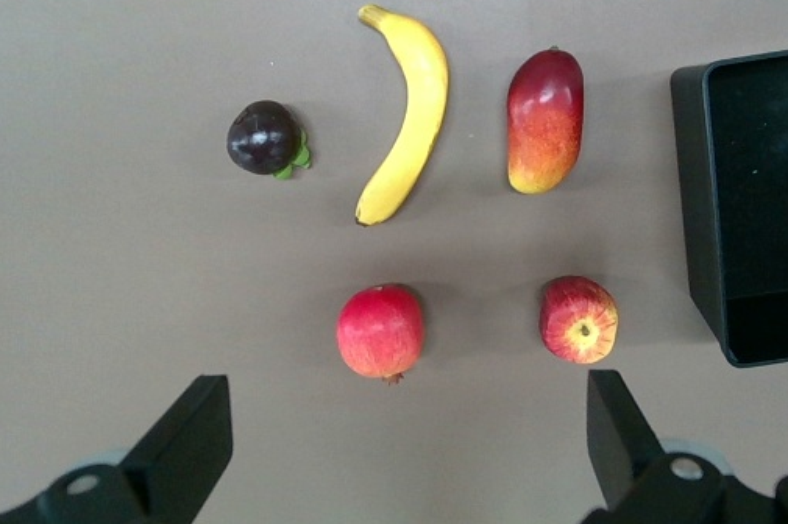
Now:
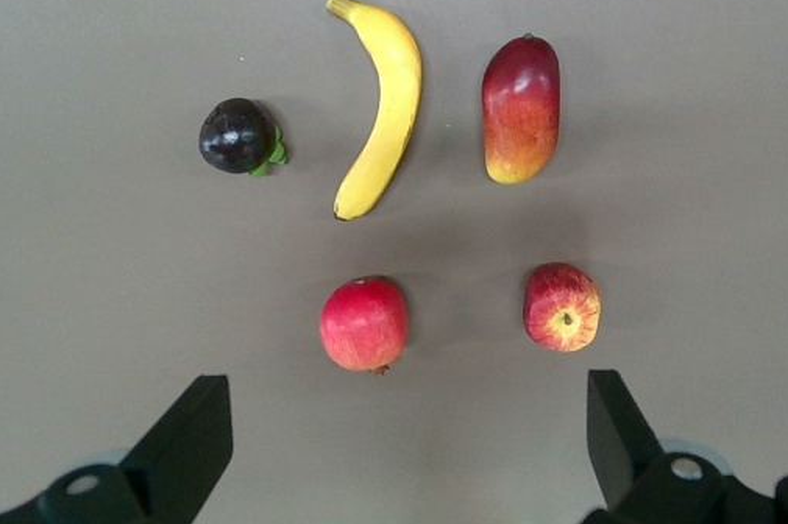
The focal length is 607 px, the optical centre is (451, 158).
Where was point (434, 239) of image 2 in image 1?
[453, 248]
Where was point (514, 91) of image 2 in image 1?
[539, 101]
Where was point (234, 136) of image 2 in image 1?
[263, 136]
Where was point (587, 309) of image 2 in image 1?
[605, 320]
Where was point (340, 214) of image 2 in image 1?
[362, 219]
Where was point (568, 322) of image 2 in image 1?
[586, 333]
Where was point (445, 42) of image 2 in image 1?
[472, 54]
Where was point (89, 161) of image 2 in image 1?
[116, 159]
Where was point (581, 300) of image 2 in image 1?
[599, 311]
